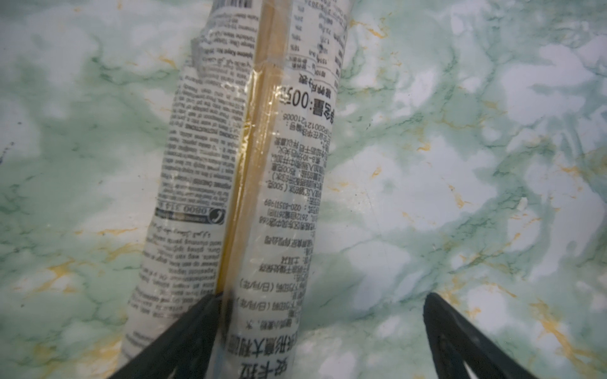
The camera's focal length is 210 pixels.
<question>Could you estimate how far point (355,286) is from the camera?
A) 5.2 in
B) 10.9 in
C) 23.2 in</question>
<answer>A</answer>
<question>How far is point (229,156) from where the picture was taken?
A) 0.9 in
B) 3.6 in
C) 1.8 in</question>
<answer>B</answer>
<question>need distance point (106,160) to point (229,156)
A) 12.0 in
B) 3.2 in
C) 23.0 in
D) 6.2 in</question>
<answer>B</answer>
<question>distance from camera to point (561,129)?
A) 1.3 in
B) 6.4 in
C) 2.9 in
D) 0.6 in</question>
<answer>B</answer>
